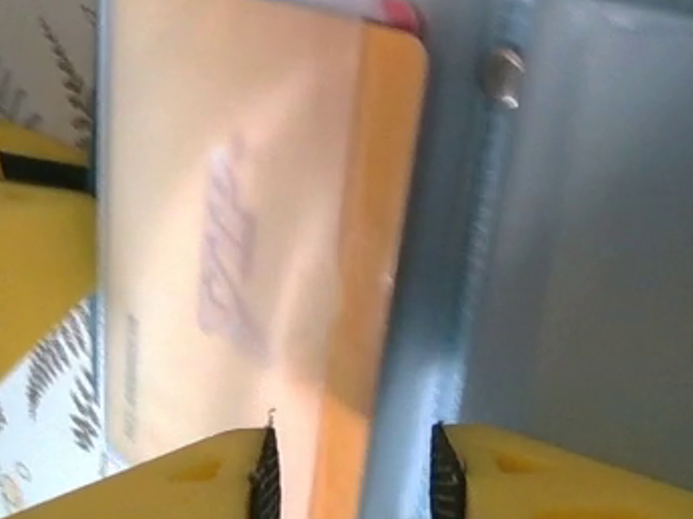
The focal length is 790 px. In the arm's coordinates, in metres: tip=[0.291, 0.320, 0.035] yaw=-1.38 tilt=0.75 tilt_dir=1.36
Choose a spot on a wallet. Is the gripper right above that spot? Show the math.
Wallet: pixel (687, 262)
Going straight down, the gripper lands at: (422, 418)
Error right in the picture ≈ 0.030 m
Error up in the picture ≈ 0.025 m
Picture right, in the arm's axes = (cos(yaw), sin(yaw)) = (cos(-1.38), sin(-1.38)) = (0.190, -0.982)
Picture up, in the arm's axes = (-sin(yaw), cos(yaw)) = (0.982, 0.190)
Move = error right × picture right + error up × picture up = 0.030 × (0.190, -0.982) + 0.025 × (0.982, 0.190) = (0.030, -0.025) m
Target = tip + move = (0.291, 0.320) + (0.030, -0.025) = (0.321, 0.295) m
Distance to move = √(0.030² + (-0.025)²) = 0.039 m
Lined up (within 0.02 m)? 0.039 ≥ 0.02, so no
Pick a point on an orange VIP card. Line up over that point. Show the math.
Orange VIP card: pixel (264, 117)
Going straight down, the gripper lands at: (422, 418)
Error right in the picture ≈ -0.019 m
Error up in the picture ≈ 0.039 m
Picture right, in the arm's axes = (cos(yaw), sin(yaw)) = (cos(-1.38), sin(-1.38)) = (0.190, -0.982)
Picture up, in the arm's axes = (-sin(yaw), cos(yaw)) = (0.982, 0.190)
Move = error right × picture right + error up × picture up = -0.019 × (0.190, -0.982) + 0.039 × (0.982, 0.190) = (0.035, 0.026) m
Target = tip + move = (0.291, 0.320) + (0.035, 0.026) = (0.326, 0.346) m
Distance to move = √(0.035² + 0.026²) = 0.044 m
Lined up before moving (within 0.02 m)? 0.044 ≥ 0.02, so no
